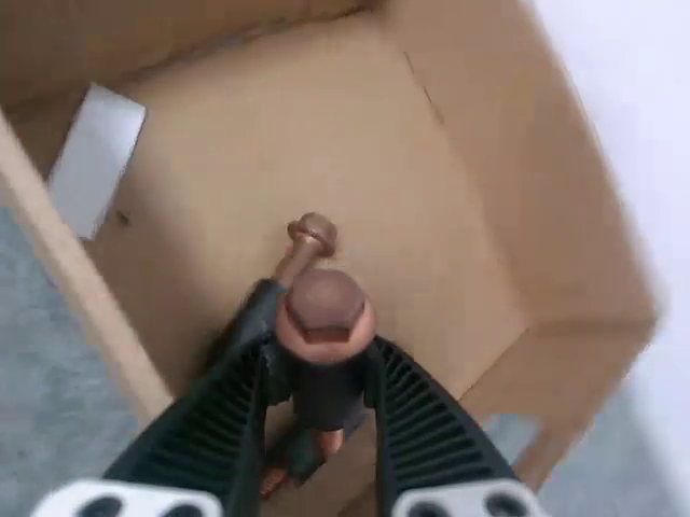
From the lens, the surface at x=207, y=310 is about 0.178 meters away.
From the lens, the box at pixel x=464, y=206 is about 0.256 meters away.
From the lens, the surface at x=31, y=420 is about 0.147 meters away.
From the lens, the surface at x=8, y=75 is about 0.133 meters away.
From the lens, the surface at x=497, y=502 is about 0.076 meters away.
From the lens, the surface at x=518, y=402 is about 0.213 meters away.
